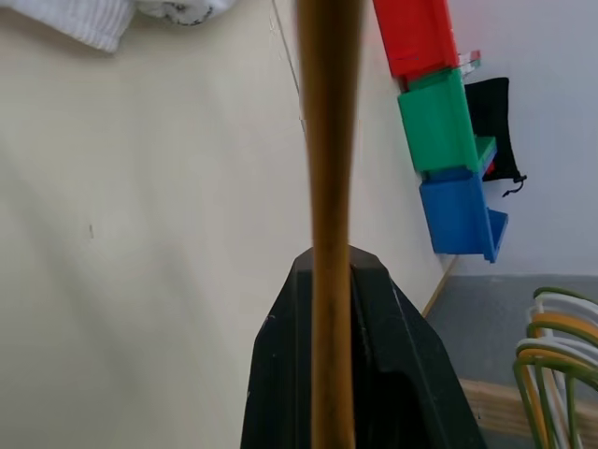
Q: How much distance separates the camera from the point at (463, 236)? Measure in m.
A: 0.502 m.
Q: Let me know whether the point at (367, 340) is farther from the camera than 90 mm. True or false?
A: False.
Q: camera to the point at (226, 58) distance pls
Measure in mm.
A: 230 mm.
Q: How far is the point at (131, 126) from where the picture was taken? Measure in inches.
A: 6.8 in.
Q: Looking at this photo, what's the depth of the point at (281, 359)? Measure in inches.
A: 2.4 in.
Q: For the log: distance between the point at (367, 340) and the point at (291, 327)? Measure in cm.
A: 1.4 cm.
